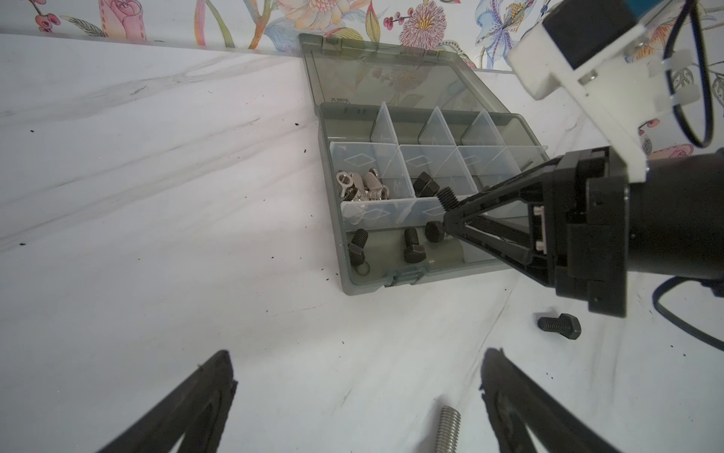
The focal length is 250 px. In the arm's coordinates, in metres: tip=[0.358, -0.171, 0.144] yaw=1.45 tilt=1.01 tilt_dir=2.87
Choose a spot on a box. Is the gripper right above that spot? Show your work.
Box: at (344, 275)
Where the gripper would land: (318, 374)
Gap right in the image: about 0.013 m
Gap up in the image: about 0.068 m
Image right, in the arm's axes = (cos(yaw), sin(yaw)) = (cos(1.45), sin(1.45)) = (0.121, 0.993)
Image up, in the arm's axes = (-sin(yaw), cos(yaw)) = (-0.993, 0.121)
Move = gap right * image right + gap up * image up = 0.013 * (0.121, 0.993) + 0.068 * (-0.993, 0.121) = (-0.066, 0.021) m
New position = tip + move = (0.358, -0.171) + (-0.066, 0.021) = (0.292, -0.150) m
Length of the move = sqrt((-0.066)^2 + 0.021^2) = 0.069 m
Lined up (within 0.02 m)? 0.069 >= 0.02, so no
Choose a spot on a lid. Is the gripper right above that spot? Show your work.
Lid: at (372, 78)
Where the gripper would land: (318, 374)
Gap right in the image: about 0.060 m
Gap up in the image: about 0.386 m
Image right, in the arm's axes = (cos(yaw), sin(yaw)) = (cos(1.45), sin(1.45)) = (0.121, 0.993)
Image up, in the arm's axes = (-sin(yaw), cos(yaw)) = (-0.993, 0.121)
Move = gap right * image right + gap up * image up = 0.060 * (0.121, 0.993) + 0.386 * (-0.993, 0.121) = (-0.376, 0.106) m
New position = tip + move = (0.358, -0.171) + (-0.376, 0.106) = (-0.018, -0.065) m
Length of the move = sqrt((-0.376)^2 + 0.106^2) = 0.391 m
Lined up (within 0.02 m)? 0.391 >= 0.02, so no
